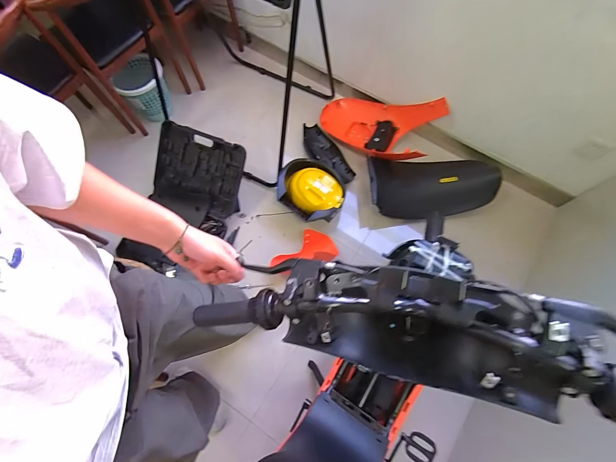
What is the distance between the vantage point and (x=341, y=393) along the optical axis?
99.8cm

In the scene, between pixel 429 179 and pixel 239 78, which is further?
pixel 239 78

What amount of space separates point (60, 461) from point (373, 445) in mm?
829

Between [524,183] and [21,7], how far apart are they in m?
1.933

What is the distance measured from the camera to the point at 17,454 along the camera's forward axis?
0.230 metres

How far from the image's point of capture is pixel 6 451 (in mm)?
219

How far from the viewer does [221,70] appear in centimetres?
165.9

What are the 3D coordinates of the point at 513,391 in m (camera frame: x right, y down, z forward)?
(0.239, 0.187, 0.359)

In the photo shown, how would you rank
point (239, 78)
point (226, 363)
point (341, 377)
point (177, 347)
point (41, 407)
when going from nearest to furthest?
point (41, 407), point (177, 347), point (341, 377), point (226, 363), point (239, 78)

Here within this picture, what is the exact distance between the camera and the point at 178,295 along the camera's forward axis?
0.637m

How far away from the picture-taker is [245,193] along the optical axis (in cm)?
145.0

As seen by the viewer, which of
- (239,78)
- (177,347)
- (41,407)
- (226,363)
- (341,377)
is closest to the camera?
(41,407)

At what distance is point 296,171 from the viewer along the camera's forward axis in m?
1.393

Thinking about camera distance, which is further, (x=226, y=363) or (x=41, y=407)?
(x=226, y=363)

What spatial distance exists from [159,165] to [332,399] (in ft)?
3.920

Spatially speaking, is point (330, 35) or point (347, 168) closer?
point (330, 35)

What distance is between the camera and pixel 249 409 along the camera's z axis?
1.171 metres

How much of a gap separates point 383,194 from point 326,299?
0.985 metres

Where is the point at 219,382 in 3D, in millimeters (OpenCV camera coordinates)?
(-351, 601, 1221)

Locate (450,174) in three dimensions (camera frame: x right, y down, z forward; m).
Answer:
(0.628, -0.247, 1.363)

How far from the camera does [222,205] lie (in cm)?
140.5

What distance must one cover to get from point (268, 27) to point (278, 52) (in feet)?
0.415

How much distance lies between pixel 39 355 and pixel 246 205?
1221mm
